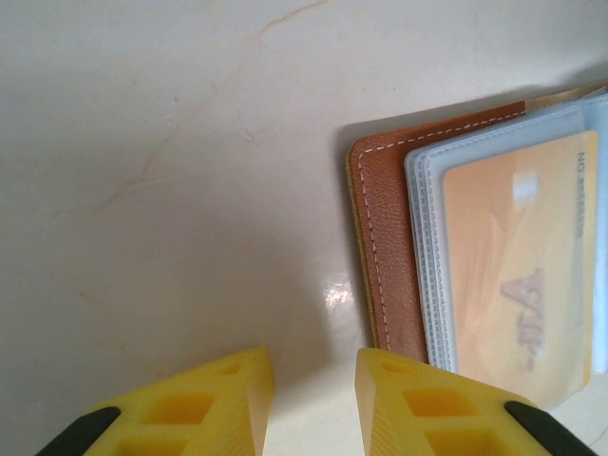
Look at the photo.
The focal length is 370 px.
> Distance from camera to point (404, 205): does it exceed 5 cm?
yes
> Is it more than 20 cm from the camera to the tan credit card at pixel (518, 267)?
no
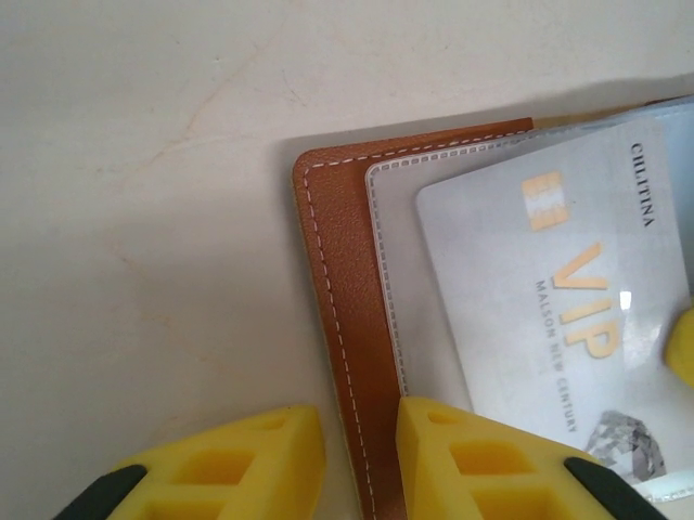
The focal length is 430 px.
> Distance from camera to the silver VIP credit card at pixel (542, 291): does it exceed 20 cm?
no
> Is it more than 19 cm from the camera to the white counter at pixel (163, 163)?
no
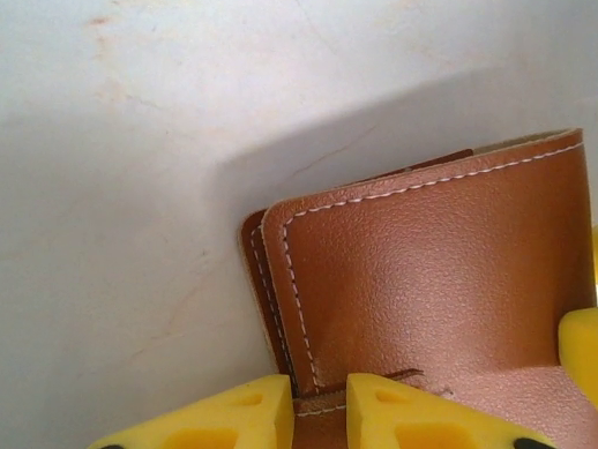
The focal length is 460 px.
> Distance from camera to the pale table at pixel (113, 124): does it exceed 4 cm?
yes
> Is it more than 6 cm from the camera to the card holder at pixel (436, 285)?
yes
